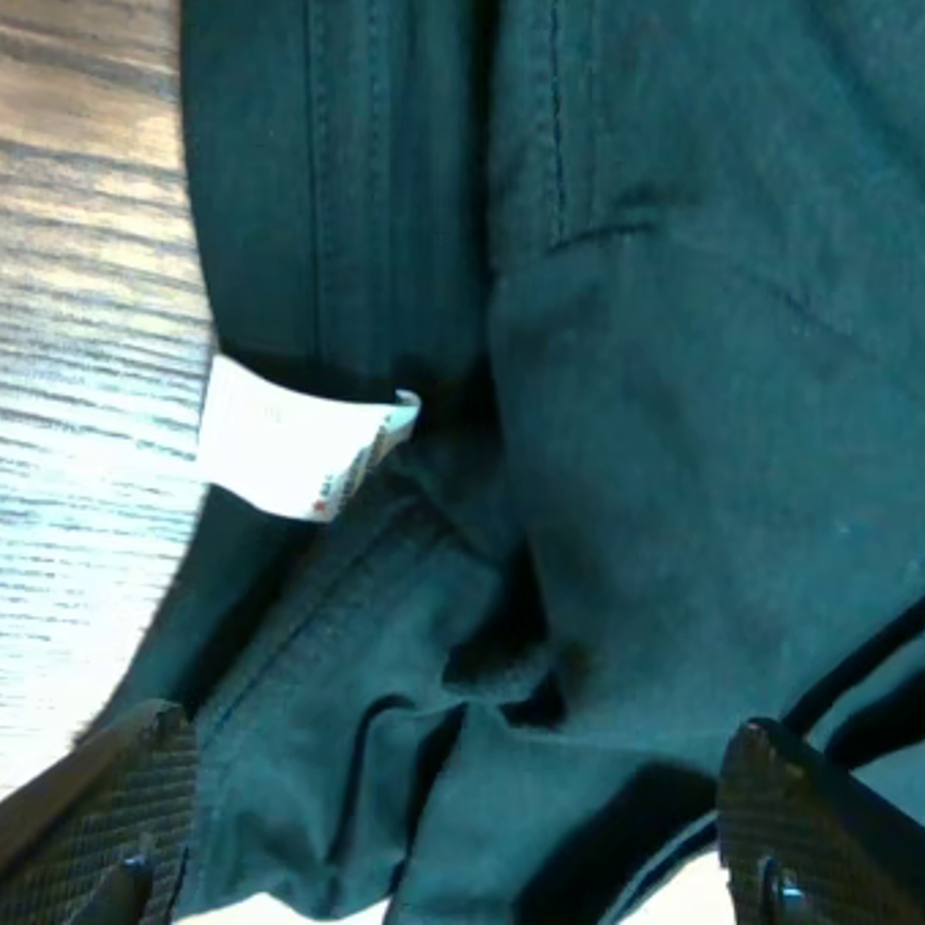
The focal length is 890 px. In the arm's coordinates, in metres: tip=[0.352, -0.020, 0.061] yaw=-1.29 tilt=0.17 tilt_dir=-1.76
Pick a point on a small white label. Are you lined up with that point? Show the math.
Small white label: pixel (293, 446)
Spot straight below the gripper: (402, 445)
Gap right in the image: about -0.018 m
Gap up in the image: about 0.000 m
Image right, in the arm's axes = (cos(yaw), sin(yaw)) = (cos(-1.29), sin(-1.29)) = (0.277, -0.961)
Image up, in the arm's axes = (-sin(yaw), cos(yaw)) = (0.961, 0.277)
Move = gap right * image right + gap up * image up = -0.018 * (0.277, -0.961) + 0.000 * (0.961, 0.277) = (-0.005, 0.017) m
Goal = tip + move = (0.352, -0.020) + (-0.005, 0.017) = (0.347, -0.003) m
Length of the move = sqrt((-0.005)^2 + 0.017^2) = 0.018 m
Lined up (within 0.02 m)? 0.018 < 0.02, so yes
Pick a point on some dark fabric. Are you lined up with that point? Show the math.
Dark fabric: pixel (817, 233)
Spot straight below the gripper: (402, 445)
Gap right in the image: about 0.068 m
Gap up in the image: about 0.033 m
Image right, in the arm's axes = (cos(yaw), sin(yaw)) = (cos(-1.29), sin(-1.29)) = (0.277, -0.961)
Image up, in the arm's axes = (-sin(yaw), cos(yaw)) = (0.961, 0.277)
Move = gap right * image right + gap up * image up = 0.068 * (0.277, -0.961) + 0.033 * (0.961, 0.277) = (0.051, -0.056) m
Goal = tip + move = (0.352, -0.020) + (0.051, -0.056) = (0.403, -0.076) m
Length of the move = sqrt(0.051^2 + (-0.056)^2) = 0.076 m
Lined up (within 0.02 m)? 0.076 >= 0.02, so no
